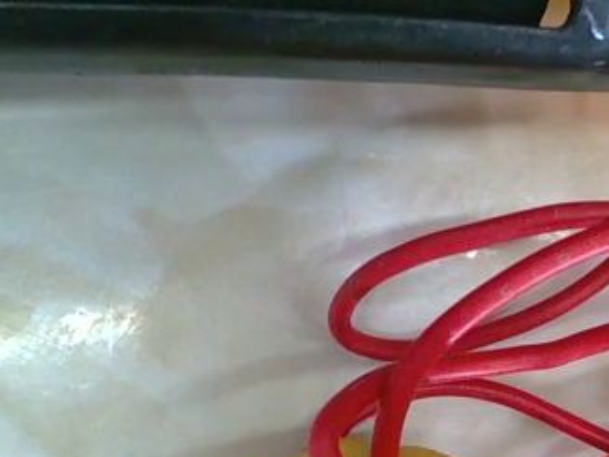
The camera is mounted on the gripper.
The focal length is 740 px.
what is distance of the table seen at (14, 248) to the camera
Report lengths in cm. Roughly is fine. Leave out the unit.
9
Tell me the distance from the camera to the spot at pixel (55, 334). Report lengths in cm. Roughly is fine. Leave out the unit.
9
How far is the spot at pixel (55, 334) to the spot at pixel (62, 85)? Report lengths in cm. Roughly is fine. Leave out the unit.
3
